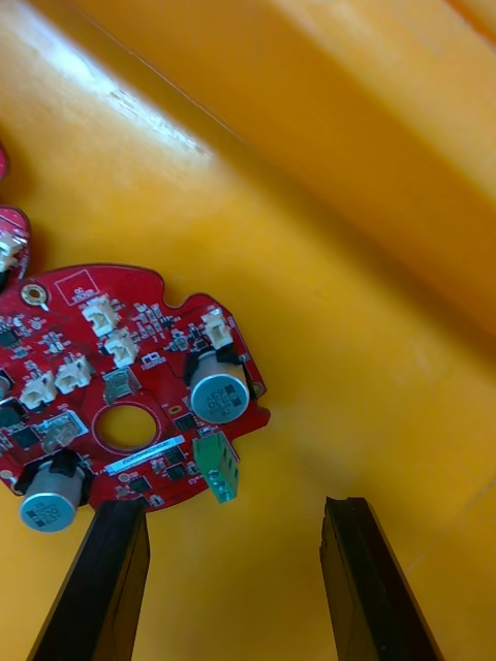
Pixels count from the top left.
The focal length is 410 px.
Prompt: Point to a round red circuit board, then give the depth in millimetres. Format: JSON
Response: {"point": [124, 403], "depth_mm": 124}

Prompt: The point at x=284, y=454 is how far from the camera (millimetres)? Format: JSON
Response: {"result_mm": 142}

